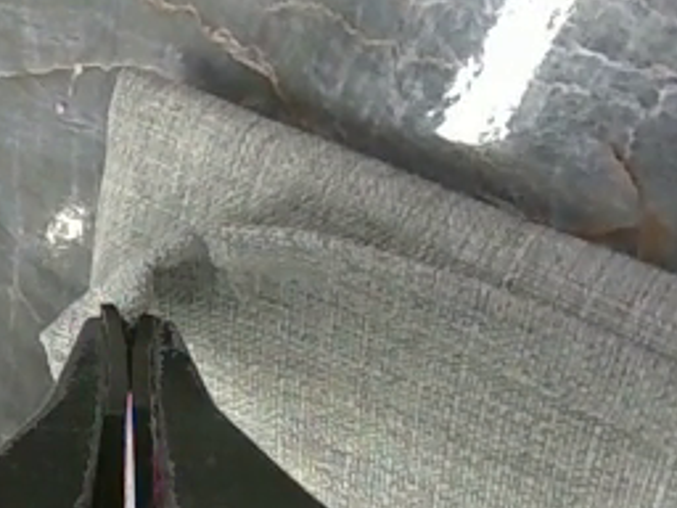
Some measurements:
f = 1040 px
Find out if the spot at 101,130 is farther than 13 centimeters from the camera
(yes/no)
Yes

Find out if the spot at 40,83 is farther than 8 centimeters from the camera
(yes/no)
Yes

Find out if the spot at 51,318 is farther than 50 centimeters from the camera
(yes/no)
No

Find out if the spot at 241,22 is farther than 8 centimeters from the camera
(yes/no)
Yes

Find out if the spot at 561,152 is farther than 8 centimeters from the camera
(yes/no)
Yes

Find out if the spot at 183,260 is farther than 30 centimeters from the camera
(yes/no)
No

